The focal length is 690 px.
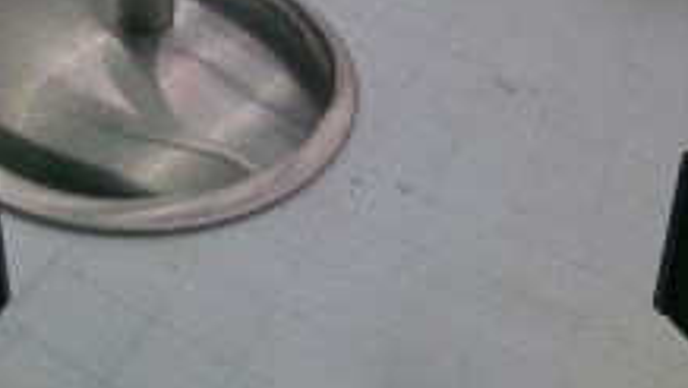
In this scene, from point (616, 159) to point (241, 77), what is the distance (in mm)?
131

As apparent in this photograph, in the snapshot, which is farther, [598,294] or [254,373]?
[598,294]

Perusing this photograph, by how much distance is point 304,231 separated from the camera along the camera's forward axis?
0.194 meters

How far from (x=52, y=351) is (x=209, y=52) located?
119 millimetres

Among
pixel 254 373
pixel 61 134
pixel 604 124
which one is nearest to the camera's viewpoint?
pixel 254 373

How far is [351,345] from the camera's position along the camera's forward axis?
173 millimetres

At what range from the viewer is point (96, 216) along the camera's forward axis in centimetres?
17.8

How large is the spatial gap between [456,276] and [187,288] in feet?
0.240

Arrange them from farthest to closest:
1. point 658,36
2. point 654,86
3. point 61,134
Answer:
point 658,36 → point 654,86 → point 61,134

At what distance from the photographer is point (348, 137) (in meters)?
0.224

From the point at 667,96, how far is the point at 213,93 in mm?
178

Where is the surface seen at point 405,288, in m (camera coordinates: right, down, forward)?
(0.016, 0.025, 0.188)

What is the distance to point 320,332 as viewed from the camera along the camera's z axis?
6.83 inches

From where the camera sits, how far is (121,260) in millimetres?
174

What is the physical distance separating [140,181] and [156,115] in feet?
0.088

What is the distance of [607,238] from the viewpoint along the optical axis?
21.8 centimetres

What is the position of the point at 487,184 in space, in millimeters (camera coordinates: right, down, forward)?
(44, -3, 223)

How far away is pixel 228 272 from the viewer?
0.179 meters

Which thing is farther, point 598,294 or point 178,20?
point 178,20

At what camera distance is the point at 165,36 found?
0.711ft

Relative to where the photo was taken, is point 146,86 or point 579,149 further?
point 579,149

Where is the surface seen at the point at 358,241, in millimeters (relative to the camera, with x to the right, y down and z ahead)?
(3, 13, 196)

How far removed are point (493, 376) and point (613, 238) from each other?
0.225ft
